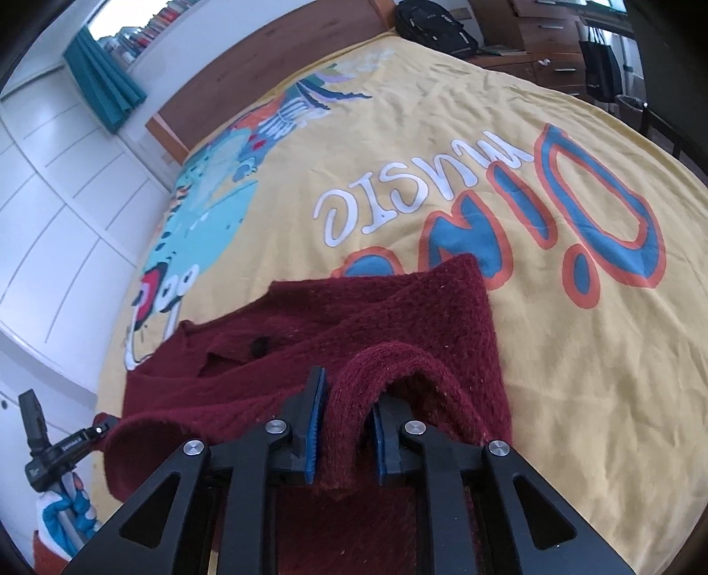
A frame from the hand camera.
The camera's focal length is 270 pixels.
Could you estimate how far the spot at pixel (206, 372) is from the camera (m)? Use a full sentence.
The spot at pixel (206, 372) lies at roughly 0.257 metres from the camera.
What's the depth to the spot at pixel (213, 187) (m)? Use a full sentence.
The distance from the camera to the spot at pixel (213, 187) comes out to 0.751 metres.
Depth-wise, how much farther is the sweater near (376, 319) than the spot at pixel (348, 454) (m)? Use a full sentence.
The difference in camera distance, the sweater near (376, 319) minus the spot at pixel (348, 454), is 0.108 metres.
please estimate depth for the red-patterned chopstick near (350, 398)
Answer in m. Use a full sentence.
I don't see any red-patterned chopstick in this image.
